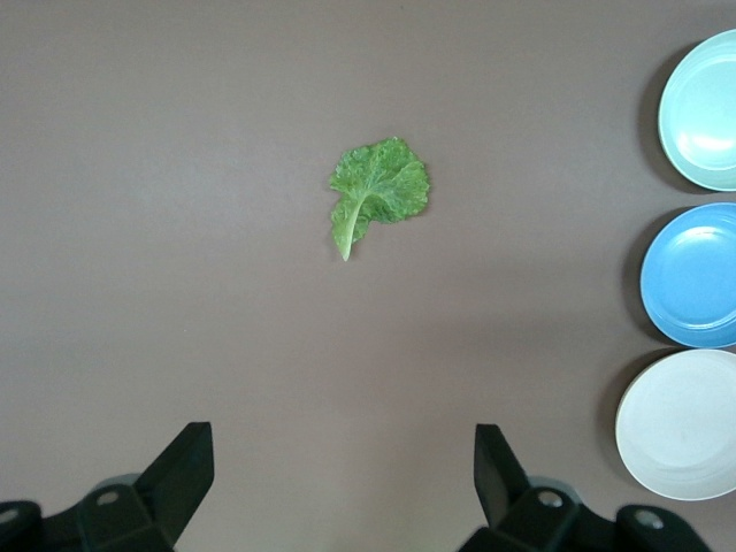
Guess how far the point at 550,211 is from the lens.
24.0 in
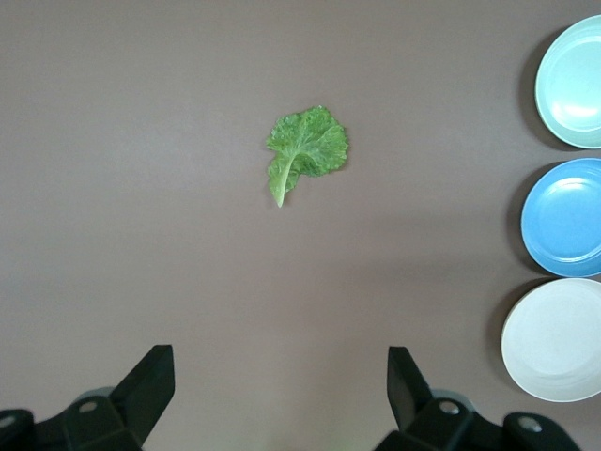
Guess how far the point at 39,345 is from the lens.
26.1 in
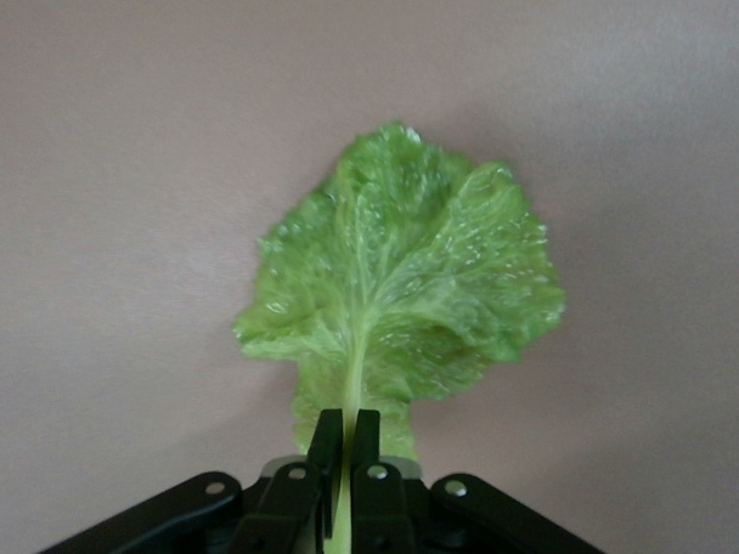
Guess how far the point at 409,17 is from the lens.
7.8 in
